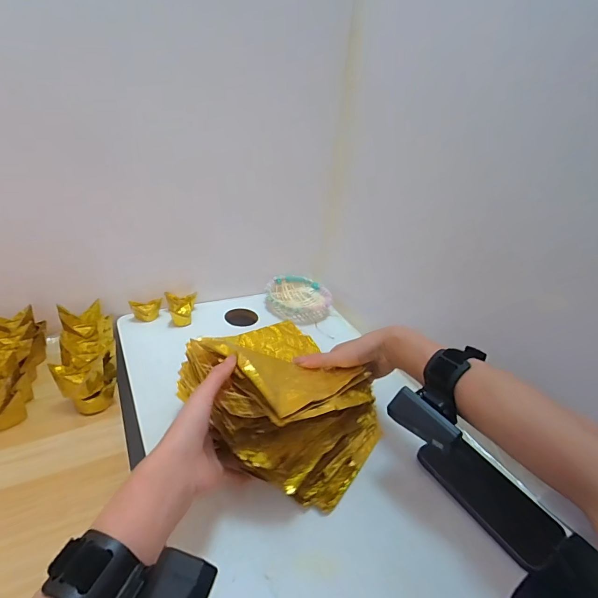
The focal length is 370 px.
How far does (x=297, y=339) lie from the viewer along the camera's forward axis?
1.560ft

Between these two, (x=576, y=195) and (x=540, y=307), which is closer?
(x=576, y=195)

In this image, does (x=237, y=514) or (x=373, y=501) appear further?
(x=373, y=501)

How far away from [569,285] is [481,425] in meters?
0.138

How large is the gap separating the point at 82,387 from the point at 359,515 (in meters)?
0.352

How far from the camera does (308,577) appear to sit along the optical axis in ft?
1.048

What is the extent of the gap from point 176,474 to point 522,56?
47.6cm

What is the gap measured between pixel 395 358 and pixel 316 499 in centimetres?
16.9

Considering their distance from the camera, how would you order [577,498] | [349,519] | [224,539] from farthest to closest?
1. [349,519]
2. [224,539]
3. [577,498]

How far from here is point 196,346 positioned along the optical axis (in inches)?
15.66

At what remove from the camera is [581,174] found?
0.861 feet

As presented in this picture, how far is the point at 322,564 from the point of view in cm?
33.1

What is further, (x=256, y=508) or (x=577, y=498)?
(x=256, y=508)

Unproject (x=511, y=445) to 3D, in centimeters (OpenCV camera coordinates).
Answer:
(17.3, 12.0, 29.9)

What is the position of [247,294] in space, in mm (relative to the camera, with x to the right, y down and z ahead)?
(-100, -9, 713)

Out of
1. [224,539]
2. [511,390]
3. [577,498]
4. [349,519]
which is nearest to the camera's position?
[577,498]

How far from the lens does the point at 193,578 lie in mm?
213

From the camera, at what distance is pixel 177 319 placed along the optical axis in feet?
2.011

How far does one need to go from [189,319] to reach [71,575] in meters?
0.432

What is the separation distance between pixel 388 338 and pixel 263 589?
0.259 meters

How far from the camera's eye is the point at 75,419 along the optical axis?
473mm

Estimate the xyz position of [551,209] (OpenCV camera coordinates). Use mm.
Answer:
(208, -74, 303)

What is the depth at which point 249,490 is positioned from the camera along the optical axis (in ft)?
1.243
